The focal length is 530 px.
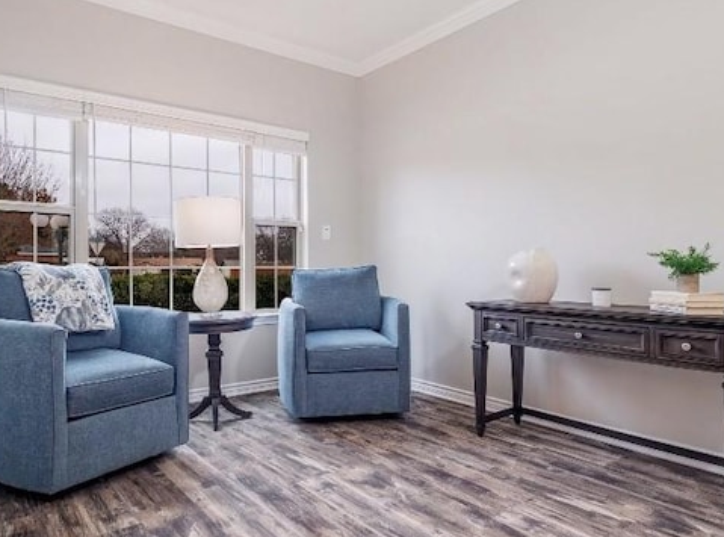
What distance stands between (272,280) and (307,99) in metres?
1.44

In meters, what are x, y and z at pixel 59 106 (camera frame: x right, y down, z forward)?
(-1.75, -0.94, 2.95)

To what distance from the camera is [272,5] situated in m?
3.35

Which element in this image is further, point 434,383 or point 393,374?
point 434,383

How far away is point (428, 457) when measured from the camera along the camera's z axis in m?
2.57

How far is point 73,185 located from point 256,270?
4.46 feet

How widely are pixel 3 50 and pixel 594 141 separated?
325 cm

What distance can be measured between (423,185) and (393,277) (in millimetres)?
738

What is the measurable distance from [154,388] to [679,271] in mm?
2329

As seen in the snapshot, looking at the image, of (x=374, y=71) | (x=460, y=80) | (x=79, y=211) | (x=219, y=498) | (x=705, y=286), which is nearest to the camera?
(x=219, y=498)

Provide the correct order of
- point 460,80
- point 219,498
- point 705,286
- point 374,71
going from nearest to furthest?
1. point 219,498
2. point 705,286
3. point 460,80
4. point 374,71

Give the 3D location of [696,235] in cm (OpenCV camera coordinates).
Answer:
(153, -15, 258)

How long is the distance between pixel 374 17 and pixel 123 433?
2964 mm

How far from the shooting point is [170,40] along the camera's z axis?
340 centimetres

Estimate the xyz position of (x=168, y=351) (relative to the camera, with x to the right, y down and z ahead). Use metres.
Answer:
(-0.94, 0.40, 2.48)

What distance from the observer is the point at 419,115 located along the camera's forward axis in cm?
393

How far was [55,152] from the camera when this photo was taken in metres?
3.02

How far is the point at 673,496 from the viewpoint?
222 centimetres

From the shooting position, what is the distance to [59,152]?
3.04 meters

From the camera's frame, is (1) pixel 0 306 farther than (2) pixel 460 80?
No

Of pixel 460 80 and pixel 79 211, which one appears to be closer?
pixel 79 211

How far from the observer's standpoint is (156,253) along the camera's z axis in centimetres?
343

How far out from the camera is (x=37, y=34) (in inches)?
114
